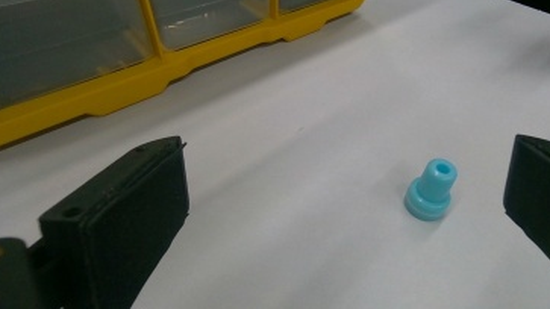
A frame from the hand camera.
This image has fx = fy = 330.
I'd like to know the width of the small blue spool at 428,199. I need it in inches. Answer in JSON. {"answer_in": 0.9}
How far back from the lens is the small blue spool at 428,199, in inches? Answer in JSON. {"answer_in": 7.9}
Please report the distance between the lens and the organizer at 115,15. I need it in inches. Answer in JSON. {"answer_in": 9.1}
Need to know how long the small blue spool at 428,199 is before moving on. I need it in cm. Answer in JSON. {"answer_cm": 4.0}
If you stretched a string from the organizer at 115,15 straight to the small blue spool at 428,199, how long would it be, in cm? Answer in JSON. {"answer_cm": 24.5}
